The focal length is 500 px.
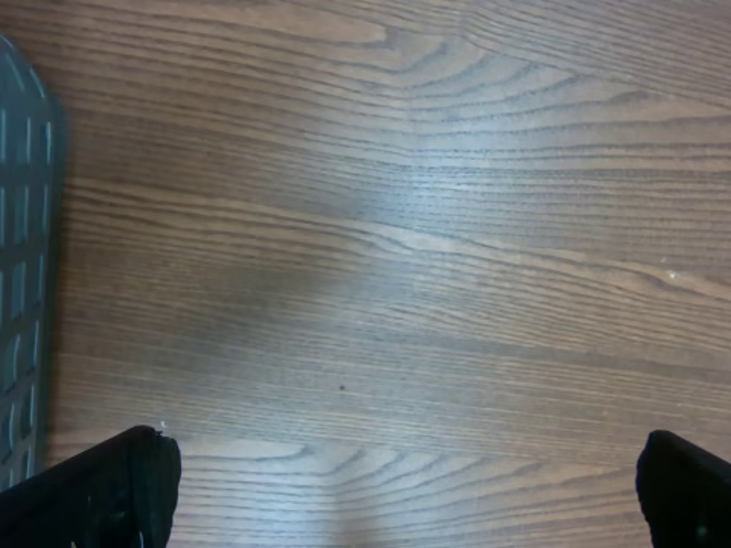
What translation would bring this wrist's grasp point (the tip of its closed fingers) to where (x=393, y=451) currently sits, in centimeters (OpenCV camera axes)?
(1.5, 9.6, 26.6)

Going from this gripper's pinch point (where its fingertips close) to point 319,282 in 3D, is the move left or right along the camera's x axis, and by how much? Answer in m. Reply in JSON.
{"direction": "left", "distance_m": 0.037}

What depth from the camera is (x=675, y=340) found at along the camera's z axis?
364mm

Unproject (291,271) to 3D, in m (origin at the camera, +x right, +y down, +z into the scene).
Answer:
(-0.048, -0.001, 0.331)

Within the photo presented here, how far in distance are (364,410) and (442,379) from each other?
2.34 inches

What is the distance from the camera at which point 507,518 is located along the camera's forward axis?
0.38 m

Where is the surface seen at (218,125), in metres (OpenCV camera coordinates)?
(-0.089, -0.091, 0.311)

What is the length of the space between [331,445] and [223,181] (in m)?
0.20

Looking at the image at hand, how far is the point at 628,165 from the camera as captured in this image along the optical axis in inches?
13.21

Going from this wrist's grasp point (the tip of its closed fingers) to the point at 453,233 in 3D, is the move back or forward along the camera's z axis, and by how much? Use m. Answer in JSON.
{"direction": "forward", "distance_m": 0.240}

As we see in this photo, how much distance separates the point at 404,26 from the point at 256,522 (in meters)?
0.35

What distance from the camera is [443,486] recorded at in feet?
1.21

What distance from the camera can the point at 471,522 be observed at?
1.238 ft

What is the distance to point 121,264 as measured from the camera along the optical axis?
321mm

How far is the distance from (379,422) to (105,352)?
188 millimetres

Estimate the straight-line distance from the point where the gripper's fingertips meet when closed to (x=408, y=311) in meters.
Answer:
0.25

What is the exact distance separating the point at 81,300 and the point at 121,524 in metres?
0.28

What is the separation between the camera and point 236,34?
0.991ft

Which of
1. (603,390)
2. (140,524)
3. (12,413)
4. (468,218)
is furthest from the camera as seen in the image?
(603,390)

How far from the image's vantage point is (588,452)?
1.231 feet

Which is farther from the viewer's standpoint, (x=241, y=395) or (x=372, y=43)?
(x=241, y=395)

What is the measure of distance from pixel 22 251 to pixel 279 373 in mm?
161

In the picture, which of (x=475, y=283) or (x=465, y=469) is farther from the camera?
(x=465, y=469)

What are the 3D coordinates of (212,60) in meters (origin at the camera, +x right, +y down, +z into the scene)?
(-0.091, -0.128, 0.304)

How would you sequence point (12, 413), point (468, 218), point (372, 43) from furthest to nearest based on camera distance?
point (468, 218) → point (372, 43) → point (12, 413)

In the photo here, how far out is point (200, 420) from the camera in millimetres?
345

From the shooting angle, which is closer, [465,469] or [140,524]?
[140,524]
